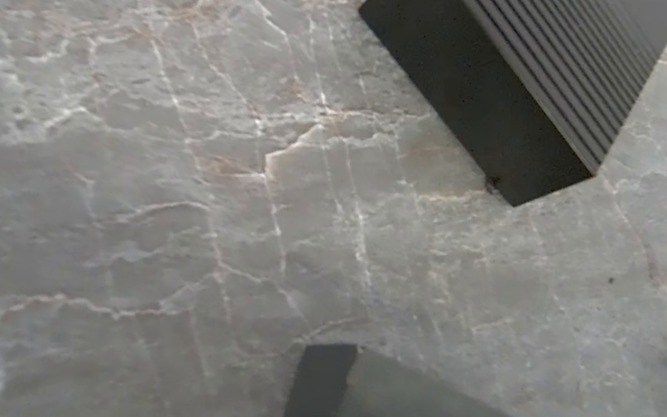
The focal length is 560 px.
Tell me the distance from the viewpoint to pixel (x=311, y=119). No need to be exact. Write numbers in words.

Thirteen centimetres

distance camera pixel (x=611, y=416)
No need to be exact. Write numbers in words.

Sixteen centimetres

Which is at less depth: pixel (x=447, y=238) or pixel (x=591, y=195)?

Pixel (x=447, y=238)

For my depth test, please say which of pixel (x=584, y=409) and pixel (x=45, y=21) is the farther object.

Pixel (x=584, y=409)

